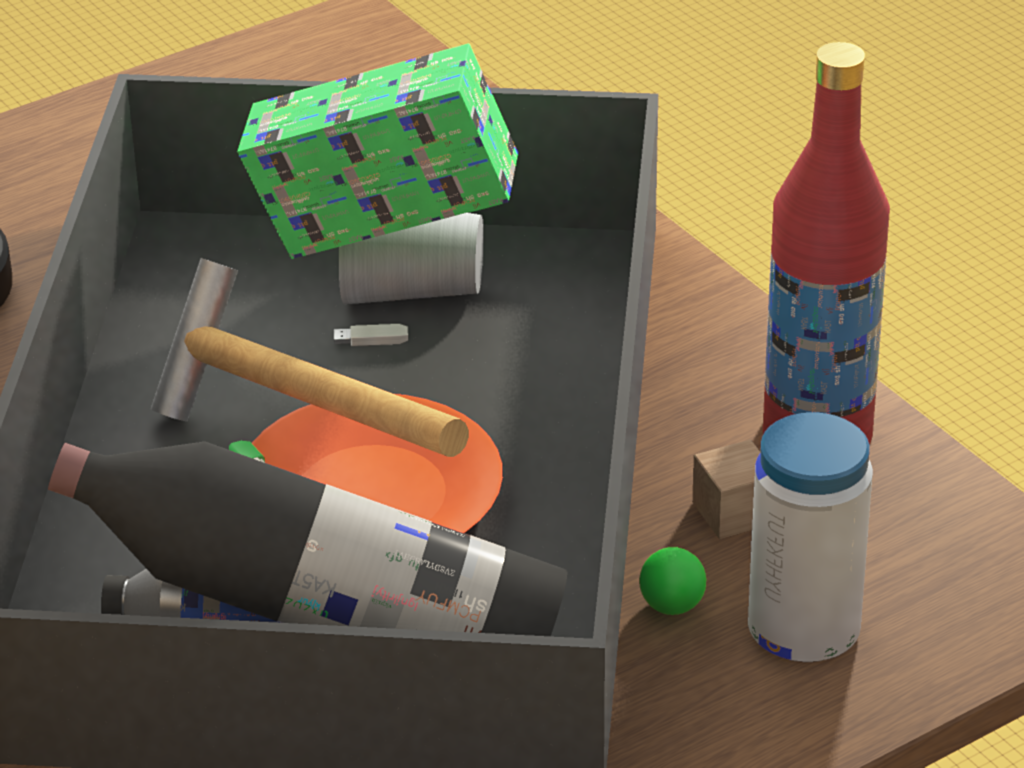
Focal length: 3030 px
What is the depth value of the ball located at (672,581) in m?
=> 1.91 m.
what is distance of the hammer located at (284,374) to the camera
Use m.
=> 2.00 m.
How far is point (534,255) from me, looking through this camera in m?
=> 2.25 m.
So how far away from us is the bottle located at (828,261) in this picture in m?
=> 1.95 m.
